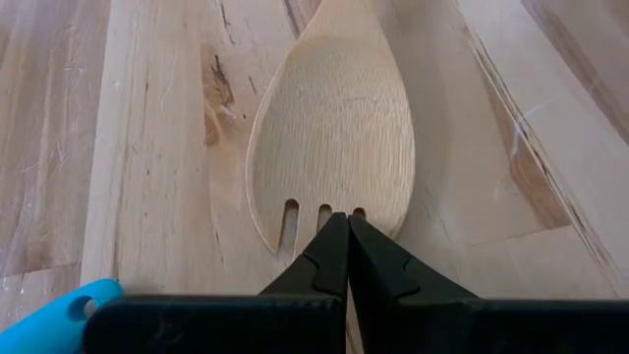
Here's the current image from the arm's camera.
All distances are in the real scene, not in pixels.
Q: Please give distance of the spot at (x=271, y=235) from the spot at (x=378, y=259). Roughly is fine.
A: Around 6 centimeters.
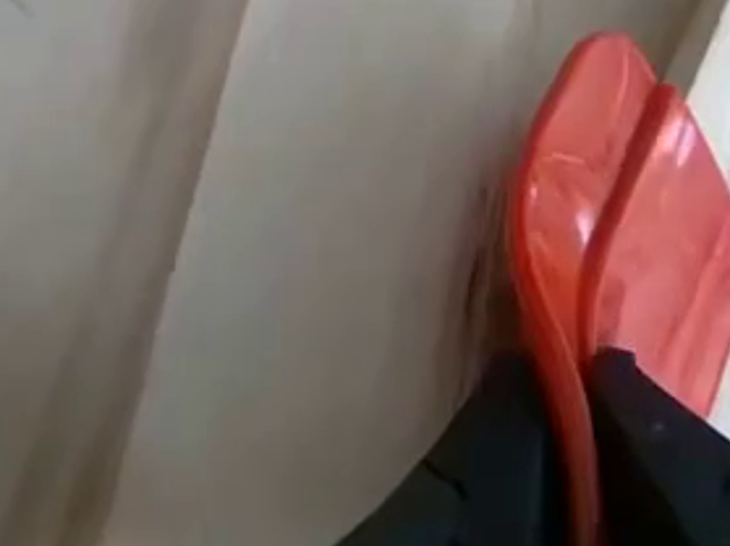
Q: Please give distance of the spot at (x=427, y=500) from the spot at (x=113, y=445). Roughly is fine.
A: Around 3 centimeters.
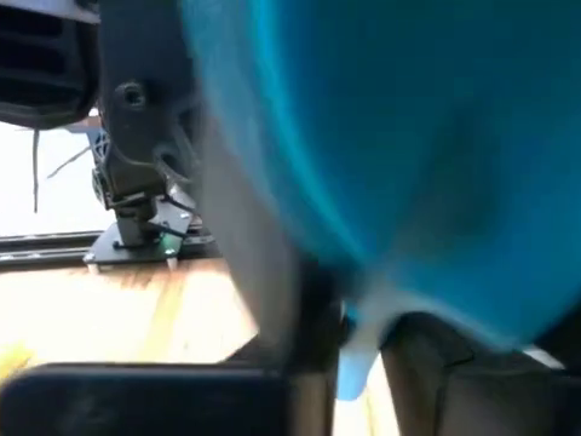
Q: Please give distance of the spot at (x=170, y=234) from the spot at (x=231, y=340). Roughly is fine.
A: Around 23 centimeters.
